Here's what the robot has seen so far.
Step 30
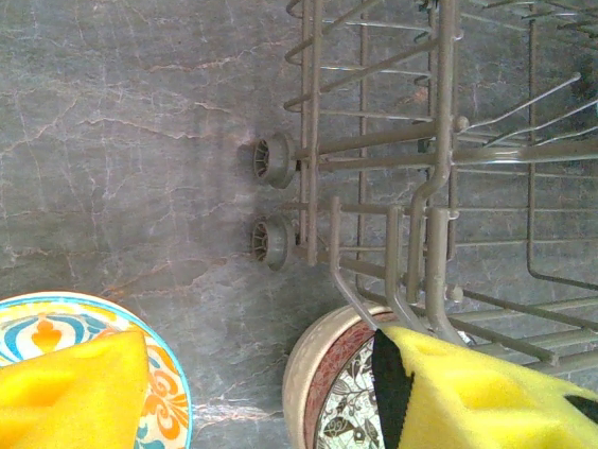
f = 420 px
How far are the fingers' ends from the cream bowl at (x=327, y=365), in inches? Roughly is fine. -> The separation between the fingertips and the cream bowl at (x=327, y=365) measures 5 inches.
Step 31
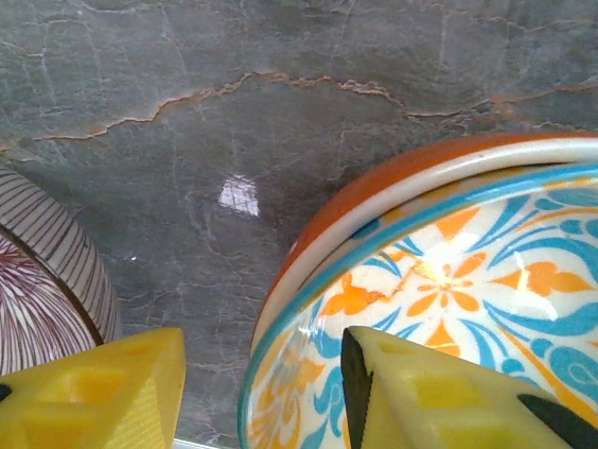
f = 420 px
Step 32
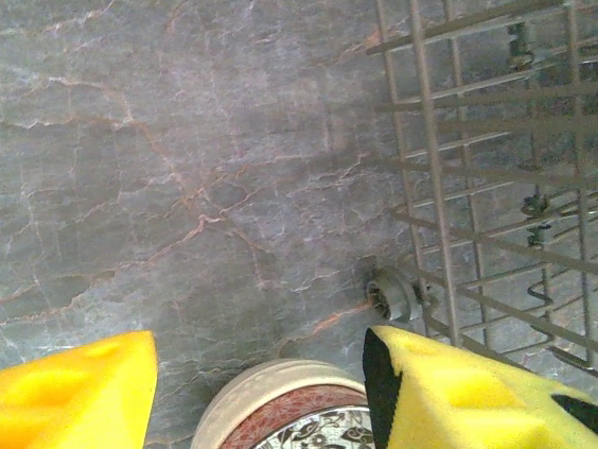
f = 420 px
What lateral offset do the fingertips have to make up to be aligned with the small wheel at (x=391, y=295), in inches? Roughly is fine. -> The lateral shift required before the jaws line up with the small wheel at (x=391, y=295) is 3 inches right.
